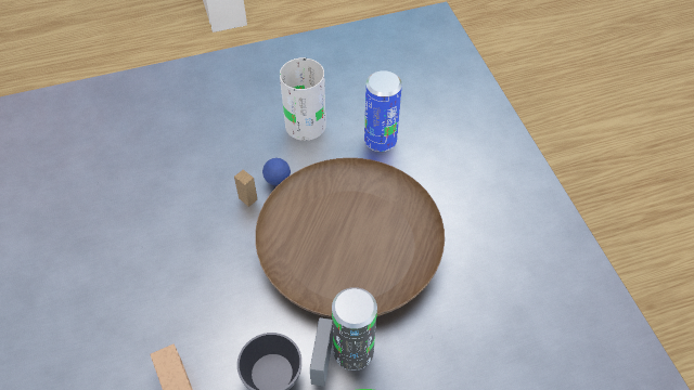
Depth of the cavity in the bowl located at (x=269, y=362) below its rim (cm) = 3.5
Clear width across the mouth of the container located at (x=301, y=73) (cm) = 6.6
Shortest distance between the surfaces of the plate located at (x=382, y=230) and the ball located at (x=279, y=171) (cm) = 0.9
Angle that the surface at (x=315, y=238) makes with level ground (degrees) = 0
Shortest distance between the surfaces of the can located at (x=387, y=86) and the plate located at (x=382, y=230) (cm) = 4.3
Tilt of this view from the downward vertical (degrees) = 36
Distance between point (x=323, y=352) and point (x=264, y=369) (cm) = 8.9
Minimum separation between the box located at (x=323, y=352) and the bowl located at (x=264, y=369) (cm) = 1.1
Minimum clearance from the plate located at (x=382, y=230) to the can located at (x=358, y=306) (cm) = 0.6
